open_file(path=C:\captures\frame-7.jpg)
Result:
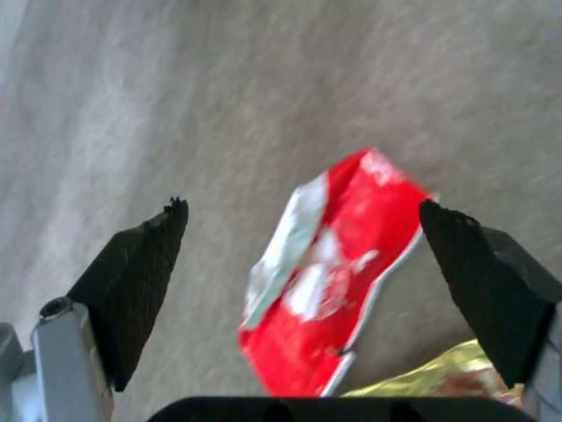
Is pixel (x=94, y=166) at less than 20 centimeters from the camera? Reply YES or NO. NO
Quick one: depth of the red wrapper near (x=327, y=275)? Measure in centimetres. 19.6
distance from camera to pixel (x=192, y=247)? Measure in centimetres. 28.1
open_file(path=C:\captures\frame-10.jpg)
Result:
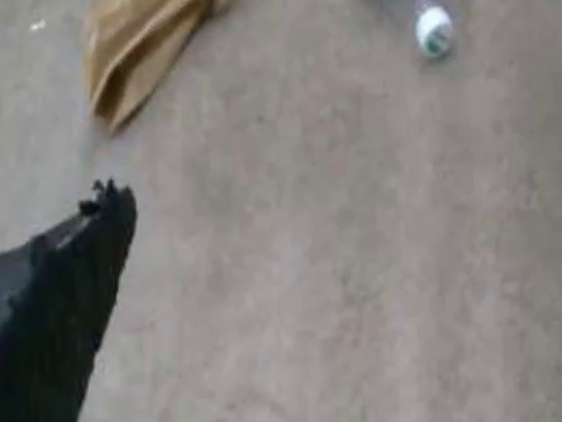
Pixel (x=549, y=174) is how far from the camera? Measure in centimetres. 49.8
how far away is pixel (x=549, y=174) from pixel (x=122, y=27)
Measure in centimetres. 42.1
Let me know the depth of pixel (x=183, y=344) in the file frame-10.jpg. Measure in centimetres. 52.3
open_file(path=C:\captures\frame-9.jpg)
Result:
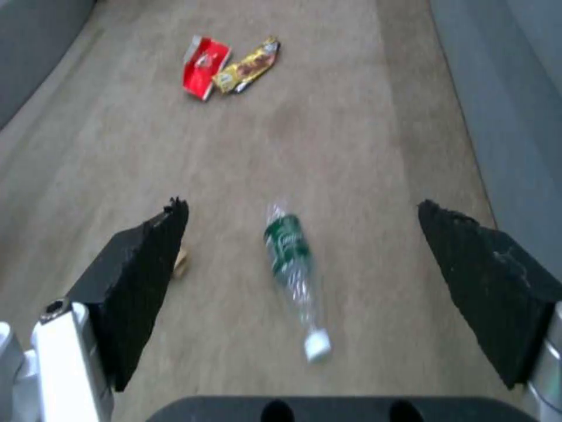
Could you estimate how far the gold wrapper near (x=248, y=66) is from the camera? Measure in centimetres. 71.2
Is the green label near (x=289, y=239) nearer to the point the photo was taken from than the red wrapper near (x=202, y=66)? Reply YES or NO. YES
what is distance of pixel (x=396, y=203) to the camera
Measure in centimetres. 45.5
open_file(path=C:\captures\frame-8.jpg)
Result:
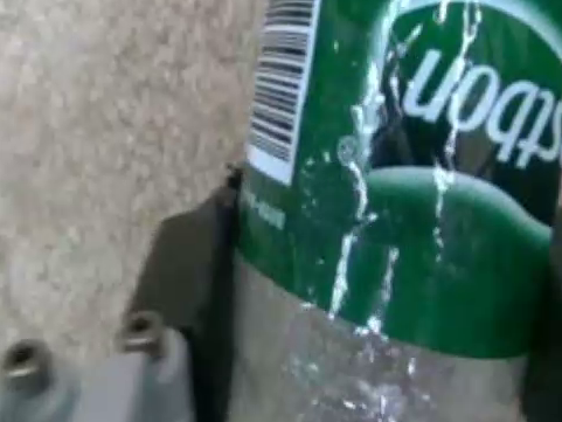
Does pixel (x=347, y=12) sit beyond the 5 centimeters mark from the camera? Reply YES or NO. YES
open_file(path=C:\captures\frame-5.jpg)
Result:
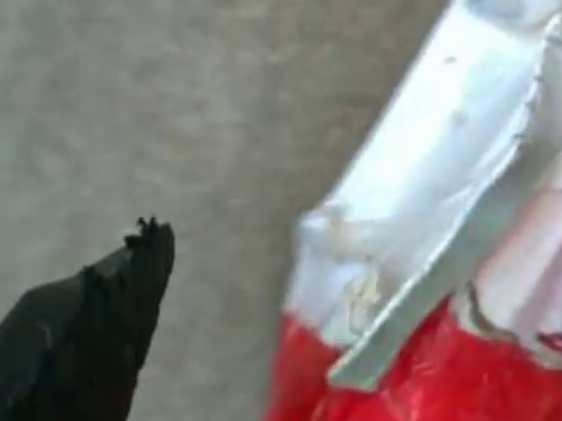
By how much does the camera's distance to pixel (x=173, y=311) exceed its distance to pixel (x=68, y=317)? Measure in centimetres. 8.5
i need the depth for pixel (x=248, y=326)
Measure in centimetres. 16.7
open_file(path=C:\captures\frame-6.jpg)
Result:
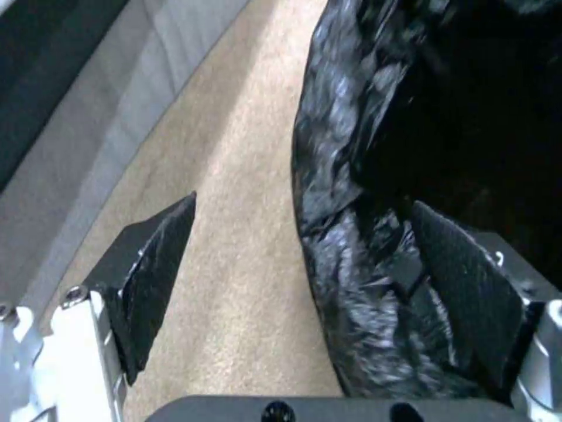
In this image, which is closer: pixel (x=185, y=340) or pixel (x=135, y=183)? pixel (x=185, y=340)
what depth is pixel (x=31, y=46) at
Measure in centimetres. 22.6
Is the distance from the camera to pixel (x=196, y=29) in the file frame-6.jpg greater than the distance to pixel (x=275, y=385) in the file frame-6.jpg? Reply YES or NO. YES
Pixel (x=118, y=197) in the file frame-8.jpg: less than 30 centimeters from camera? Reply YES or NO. YES
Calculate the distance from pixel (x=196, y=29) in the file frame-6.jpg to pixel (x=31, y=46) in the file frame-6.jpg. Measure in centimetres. 29.4
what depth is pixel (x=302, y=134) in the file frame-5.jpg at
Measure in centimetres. 16.8
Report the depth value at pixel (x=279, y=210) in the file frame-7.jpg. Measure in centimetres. 25.2
